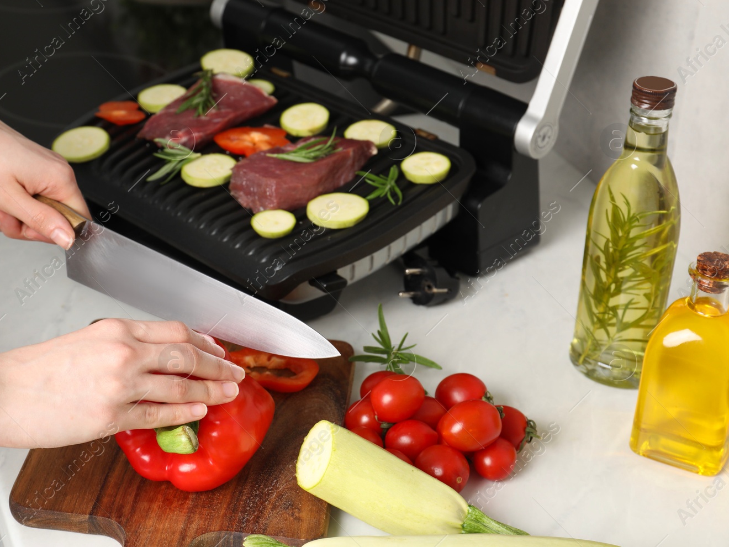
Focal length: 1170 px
3D distance between the rosemary sprig @ 626,275 and the oil bottle with rosemary @ 628,246: 2.5 cm
distance camera to the rosemary sprig @ 626,275: 83.7 cm
the red bell pepper @ 207,443 to the chef's knife @ 173,287 straight line: 13.5 cm
